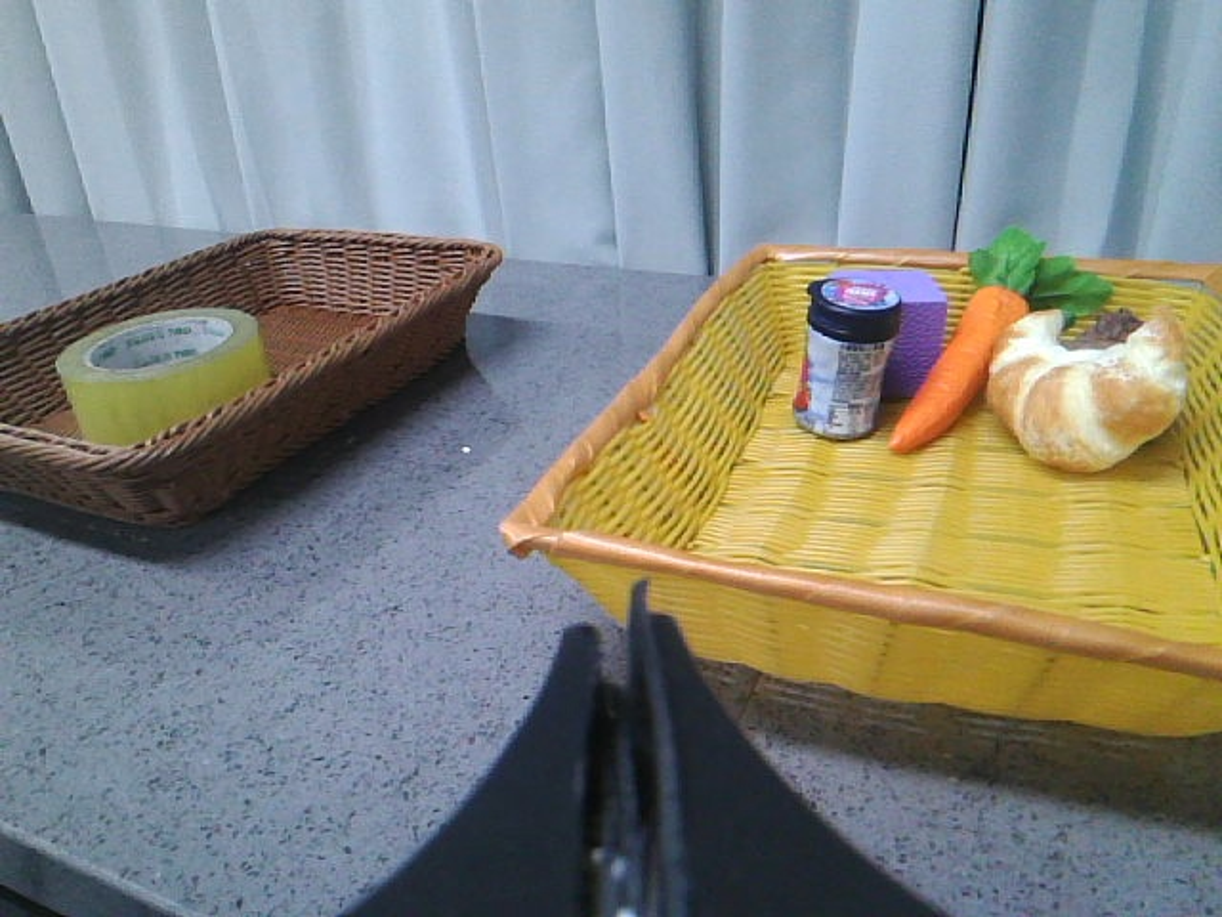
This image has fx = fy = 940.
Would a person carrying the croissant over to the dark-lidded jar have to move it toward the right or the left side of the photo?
left
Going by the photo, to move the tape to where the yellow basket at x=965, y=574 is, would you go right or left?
right
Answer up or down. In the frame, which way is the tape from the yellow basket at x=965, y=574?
up
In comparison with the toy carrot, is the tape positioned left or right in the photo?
left
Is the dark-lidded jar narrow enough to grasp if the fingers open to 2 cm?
no
